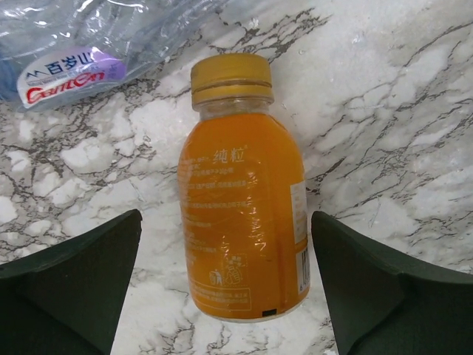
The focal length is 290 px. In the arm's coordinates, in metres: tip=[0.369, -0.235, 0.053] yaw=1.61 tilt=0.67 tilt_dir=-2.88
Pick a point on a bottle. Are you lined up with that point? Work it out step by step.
Bottle: pixel (242, 185)
Going straight down, the gripper lands at: (225, 217)
Gap right in the image ≈ 0.013 m
Gap up in the image ≈ 0.025 m
Image right, in the arm's axes = (cos(yaw), sin(yaw)) = (cos(1.61), sin(1.61)) = (-0.039, 0.999)
Image up, in the arm's axes = (-sin(yaw), cos(yaw)) = (-0.999, -0.039)
Move = gap right · image right + gap up · image up = 0.013 · (-0.039, 0.999) + 0.025 · (-0.999, -0.039) = (-0.025, 0.012) m
Target = tip + move = (0.369, -0.235) + (-0.025, 0.012) = (0.344, -0.223) m
Distance to move = √((-0.025)² + 0.012²) = 0.028 m
Lined up (within 0.02 m)? 0.028 ≥ 0.02, so no
